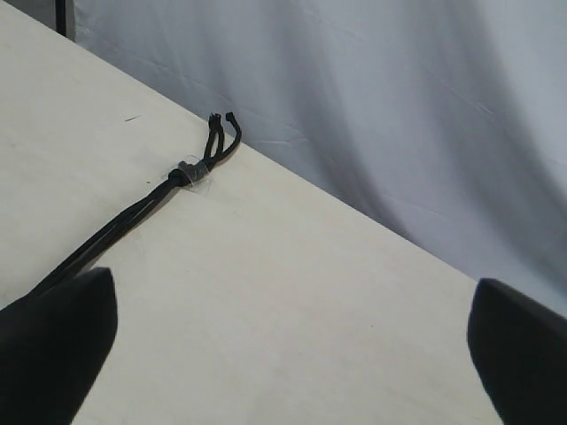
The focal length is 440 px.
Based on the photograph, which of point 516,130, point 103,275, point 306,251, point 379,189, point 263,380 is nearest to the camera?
point 103,275

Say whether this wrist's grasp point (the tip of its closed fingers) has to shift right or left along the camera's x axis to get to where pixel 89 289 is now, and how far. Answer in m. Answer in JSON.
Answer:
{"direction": "left", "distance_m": 0.048}

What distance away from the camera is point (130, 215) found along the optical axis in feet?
1.479

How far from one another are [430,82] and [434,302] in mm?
399

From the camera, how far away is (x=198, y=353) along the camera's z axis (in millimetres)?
386

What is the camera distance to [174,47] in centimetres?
98.0

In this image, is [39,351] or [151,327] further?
[151,327]

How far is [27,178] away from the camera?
17.78 inches

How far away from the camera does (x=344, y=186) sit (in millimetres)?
934

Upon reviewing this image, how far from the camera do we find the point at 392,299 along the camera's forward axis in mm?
495

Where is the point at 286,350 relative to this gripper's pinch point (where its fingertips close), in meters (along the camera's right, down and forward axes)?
(0.002, 0.112, 0.293)

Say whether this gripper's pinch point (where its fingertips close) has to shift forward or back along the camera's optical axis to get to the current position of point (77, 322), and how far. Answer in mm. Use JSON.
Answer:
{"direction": "back", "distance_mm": 19}

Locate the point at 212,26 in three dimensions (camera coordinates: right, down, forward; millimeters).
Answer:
(-144, -347, 901)

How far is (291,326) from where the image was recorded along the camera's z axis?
43.2 centimetres

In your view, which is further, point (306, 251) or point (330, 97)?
point (330, 97)

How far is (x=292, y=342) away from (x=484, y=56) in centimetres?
52.9

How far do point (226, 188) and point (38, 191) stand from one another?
0.197 metres

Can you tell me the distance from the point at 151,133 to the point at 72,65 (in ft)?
0.514

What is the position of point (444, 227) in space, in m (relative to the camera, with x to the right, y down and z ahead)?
(0.319, 0.065, 0.865)

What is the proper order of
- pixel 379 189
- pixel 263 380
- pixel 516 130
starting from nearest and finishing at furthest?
pixel 263 380
pixel 516 130
pixel 379 189

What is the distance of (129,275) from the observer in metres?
0.414

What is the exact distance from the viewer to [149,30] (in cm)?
99.2

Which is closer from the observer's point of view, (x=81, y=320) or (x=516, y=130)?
(x=81, y=320)

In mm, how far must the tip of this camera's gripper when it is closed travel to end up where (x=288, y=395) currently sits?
301

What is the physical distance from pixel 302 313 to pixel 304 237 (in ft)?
0.328

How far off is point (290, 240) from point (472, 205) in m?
0.467

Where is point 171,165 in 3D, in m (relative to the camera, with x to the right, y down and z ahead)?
(-0.134, -0.036, 0.528)
